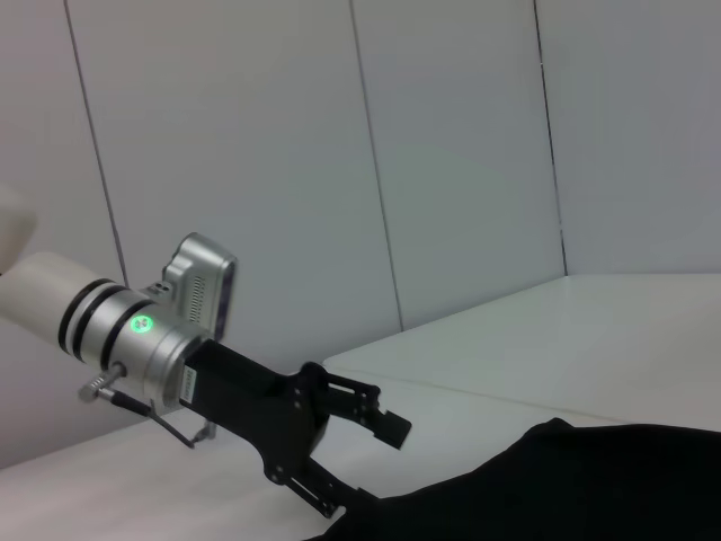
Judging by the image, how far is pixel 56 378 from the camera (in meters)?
0.79

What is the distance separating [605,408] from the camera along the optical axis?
1.953 ft

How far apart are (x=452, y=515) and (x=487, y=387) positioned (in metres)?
0.29

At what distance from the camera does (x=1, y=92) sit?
0.75 meters

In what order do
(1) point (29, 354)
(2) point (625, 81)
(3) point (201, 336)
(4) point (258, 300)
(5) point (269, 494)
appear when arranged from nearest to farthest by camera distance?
(3) point (201, 336)
(5) point (269, 494)
(1) point (29, 354)
(4) point (258, 300)
(2) point (625, 81)

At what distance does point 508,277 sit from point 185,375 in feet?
2.76

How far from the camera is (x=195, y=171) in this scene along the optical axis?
0.88 m

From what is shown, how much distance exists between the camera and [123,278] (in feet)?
2.73

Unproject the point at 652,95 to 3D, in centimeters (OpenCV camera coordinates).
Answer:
(44.9, -27.9, 108.4)

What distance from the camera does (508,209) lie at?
119.0 centimetres

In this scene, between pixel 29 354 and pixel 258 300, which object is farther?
pixel 258 300

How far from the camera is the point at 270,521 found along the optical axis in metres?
0.49

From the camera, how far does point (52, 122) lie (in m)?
0.78

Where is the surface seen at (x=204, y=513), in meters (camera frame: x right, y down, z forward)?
(-0.125, 0.185, 0.528)

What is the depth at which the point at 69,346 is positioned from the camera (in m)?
0.44

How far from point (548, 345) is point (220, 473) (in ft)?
1.40

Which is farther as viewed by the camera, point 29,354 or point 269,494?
point 29,354

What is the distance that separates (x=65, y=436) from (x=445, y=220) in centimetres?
63.3

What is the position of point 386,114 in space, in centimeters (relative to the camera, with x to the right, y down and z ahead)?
(2.9, -24.1, 104.0)

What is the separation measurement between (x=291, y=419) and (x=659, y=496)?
230 mm

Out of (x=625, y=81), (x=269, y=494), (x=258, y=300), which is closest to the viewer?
(x=269, y=494)

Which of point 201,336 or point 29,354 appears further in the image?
point 29,354

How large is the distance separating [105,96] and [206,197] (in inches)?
6.57
